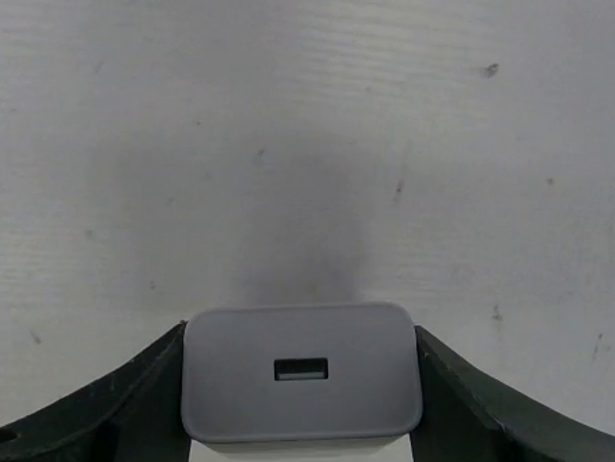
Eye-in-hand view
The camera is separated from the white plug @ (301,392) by 11.8 cm.
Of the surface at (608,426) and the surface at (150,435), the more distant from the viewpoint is the surface at (608,426).
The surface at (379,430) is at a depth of 11.6 cm.
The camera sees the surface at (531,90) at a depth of 16.3 cm.
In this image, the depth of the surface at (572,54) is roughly 16.1 cm.
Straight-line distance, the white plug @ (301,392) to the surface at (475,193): 9.0 cm.
